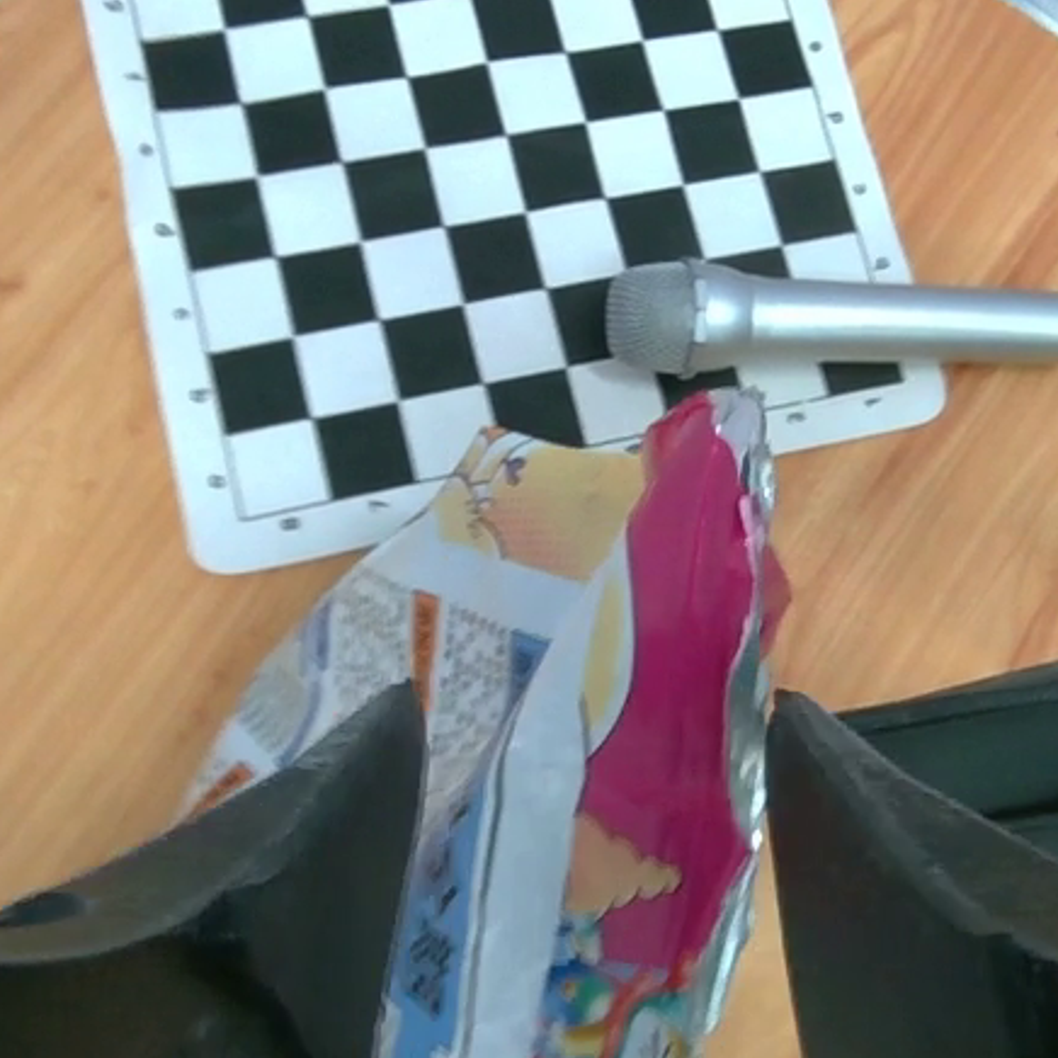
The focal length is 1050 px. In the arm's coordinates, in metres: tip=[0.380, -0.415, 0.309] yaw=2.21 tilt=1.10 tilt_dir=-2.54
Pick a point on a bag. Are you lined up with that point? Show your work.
Bag: at (537, 1047)
Going straight down, the gripper lands at: (584, 719)
Error right in the image ~ -0.005 m
Error up in the image ~ -0.052 m
Image right, in the arm's axes = (cos(yaw), sin(yaw)) = (cos(2.21), sin(2.21)) = (-0.597, 0.803)
Image up, in the arm's axes = (-sin(yaw), cos(yaw)) = (-0.803, -0.597)
Move = error right * image right + error up * image up = -0.005 * (-0.597, 0.803) + (-0.052) * (-0.803, -0.597) = (0.045, 0.027) m
Goal = tip + move = (0.380, -0.415) + (0.045, 0.027) = (0.425, -0.388) m
Length of the move = sqrt(0.045**2 + 0.027**2) = 0.052 m
Lined up (within 0.02 m)? 0.052 >= 0.02, so no
